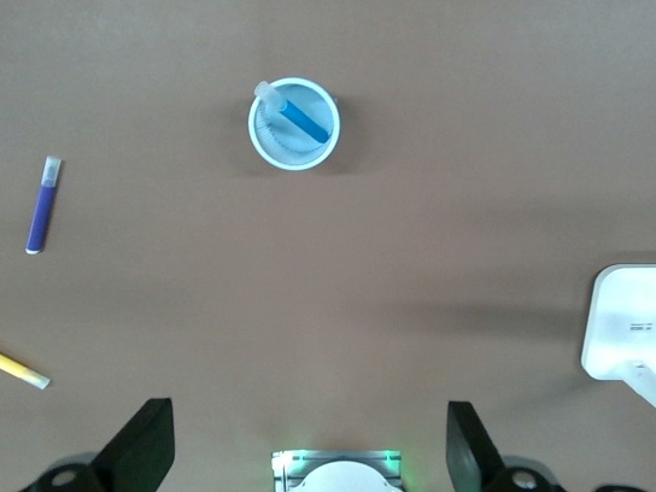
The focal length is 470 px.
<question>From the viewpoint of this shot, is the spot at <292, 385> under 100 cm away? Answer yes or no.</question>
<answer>yes</answer>
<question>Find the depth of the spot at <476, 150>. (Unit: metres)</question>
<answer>about 0.557 m</answer>
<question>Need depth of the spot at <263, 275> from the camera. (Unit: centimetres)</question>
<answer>about 62.0 cm</answer>
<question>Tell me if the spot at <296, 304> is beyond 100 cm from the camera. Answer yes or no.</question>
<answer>no</answer>
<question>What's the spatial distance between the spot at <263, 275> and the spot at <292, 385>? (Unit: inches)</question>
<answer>about 6.8 in</answer>
